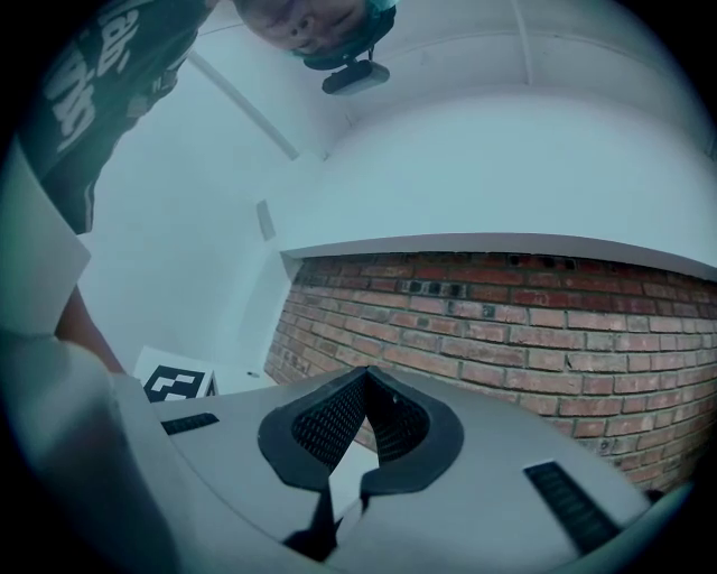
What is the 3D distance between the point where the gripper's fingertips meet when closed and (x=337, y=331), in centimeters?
57.9

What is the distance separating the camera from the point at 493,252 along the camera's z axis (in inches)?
17.85

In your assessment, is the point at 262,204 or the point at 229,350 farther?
the point at 262,204

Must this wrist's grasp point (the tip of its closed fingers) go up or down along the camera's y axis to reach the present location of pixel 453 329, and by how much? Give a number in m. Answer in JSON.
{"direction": "down", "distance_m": 0.074}

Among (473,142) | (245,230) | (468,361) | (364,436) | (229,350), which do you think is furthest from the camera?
(245,230)

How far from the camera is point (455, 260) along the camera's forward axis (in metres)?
0.52

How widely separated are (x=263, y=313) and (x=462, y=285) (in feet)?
3.10

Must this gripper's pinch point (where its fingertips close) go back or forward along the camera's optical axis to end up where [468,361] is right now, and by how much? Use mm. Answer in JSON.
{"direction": "forward", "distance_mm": 281}

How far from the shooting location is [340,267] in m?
0.81

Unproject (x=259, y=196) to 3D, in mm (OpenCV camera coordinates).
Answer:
(-630, -549, 888)

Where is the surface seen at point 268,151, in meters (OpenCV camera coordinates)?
(-0.630, -0.907, 0.889)

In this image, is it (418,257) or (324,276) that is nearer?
(418,257)

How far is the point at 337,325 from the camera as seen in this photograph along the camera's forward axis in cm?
67.3

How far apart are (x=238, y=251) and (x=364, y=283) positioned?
0.74 metres

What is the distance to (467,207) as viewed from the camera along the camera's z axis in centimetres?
42.1

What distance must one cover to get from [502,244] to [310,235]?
2.545 ft

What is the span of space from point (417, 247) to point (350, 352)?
0.44 meters

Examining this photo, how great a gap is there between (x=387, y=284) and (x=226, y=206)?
0.96m

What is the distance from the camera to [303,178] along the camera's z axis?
42.50 inches

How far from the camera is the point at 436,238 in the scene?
1.520 feet

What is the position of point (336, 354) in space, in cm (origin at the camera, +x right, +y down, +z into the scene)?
(-9.3, 26.8, 61.9)

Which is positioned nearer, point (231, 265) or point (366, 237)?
point (366, 237)

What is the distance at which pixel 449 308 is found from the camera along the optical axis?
1.553 ft

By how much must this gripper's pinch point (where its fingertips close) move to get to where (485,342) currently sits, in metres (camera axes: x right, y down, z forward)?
(0.343, 0.102, 0.277)

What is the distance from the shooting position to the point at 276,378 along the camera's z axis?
2.427ft

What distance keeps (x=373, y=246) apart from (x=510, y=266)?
45.8 centimetres

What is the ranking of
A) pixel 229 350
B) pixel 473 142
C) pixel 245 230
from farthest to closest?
pixel 245 230 > pixel 229 350 > pixel 473 142
